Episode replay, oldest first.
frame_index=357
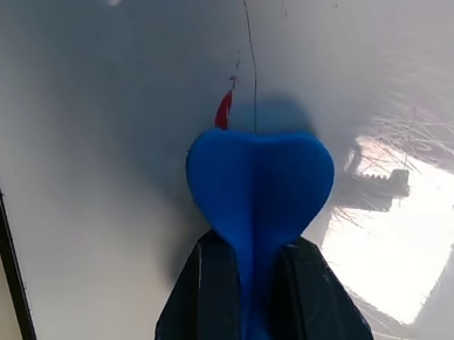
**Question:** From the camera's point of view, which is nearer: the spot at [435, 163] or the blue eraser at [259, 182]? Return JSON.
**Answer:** {"estimate": "blue eraser at [259, 182]"}

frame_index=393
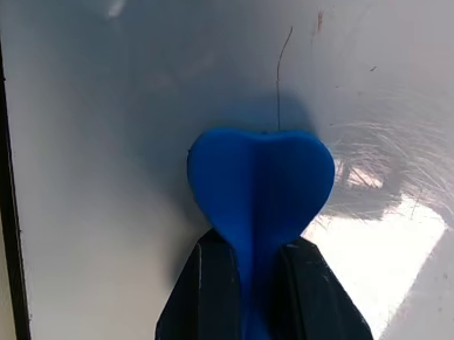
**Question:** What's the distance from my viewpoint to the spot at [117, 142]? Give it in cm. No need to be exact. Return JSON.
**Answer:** {"estimate_cm": 13}

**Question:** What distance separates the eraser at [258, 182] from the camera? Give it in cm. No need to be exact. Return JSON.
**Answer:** {"estimate_cm": 11}

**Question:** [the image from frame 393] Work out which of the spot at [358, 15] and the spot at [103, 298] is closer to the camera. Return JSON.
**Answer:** {"estimate": "spot at [358, 15]"}

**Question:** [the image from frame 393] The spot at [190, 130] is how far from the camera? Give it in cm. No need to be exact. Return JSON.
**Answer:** {"estimate_cm": 13}

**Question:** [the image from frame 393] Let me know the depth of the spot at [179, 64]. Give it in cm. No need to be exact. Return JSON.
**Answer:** {"estimate_cm": 12}

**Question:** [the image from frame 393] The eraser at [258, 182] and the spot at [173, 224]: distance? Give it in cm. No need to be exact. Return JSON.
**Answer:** {"estimate_cm": 4}

